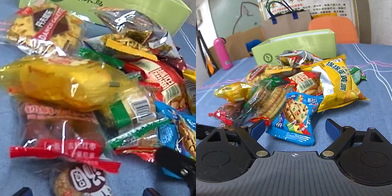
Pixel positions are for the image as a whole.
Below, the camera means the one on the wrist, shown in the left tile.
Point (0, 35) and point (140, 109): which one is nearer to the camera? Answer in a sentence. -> Point (140, 109) is nearer the lens.
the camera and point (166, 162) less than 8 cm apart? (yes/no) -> no
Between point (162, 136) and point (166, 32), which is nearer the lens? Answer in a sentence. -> Point (162, 136) is nearer the lens.
